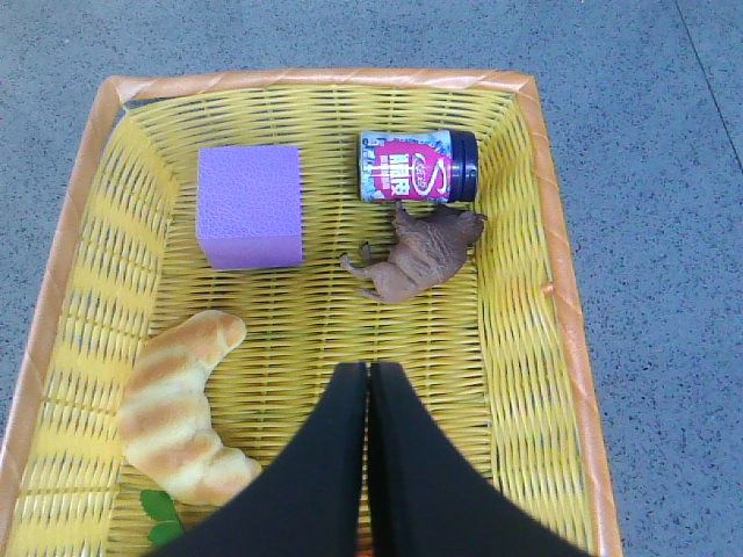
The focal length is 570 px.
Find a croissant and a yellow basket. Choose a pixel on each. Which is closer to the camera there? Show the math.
Croissant: at (171, 441), depth: about 30.7 cm
Yellow basket: at (489, 345), depth: about 36.2 cm
Depths: 30.7 < 36.2
Closer: croissant
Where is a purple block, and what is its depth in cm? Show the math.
Pixel: (249, 203)
Edges: (246, 147), (250, 267)
Size in the image = sqrt((250 - 246)^2 + (267 - 147)^2) = 120 px
Physical size: about 7.7 cm
Depth = focal length * physical size / size in the image = 570 * 7.7 / 120 = 36.6 cm
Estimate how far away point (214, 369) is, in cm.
35.9
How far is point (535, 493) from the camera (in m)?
0.307
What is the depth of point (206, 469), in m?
0.307
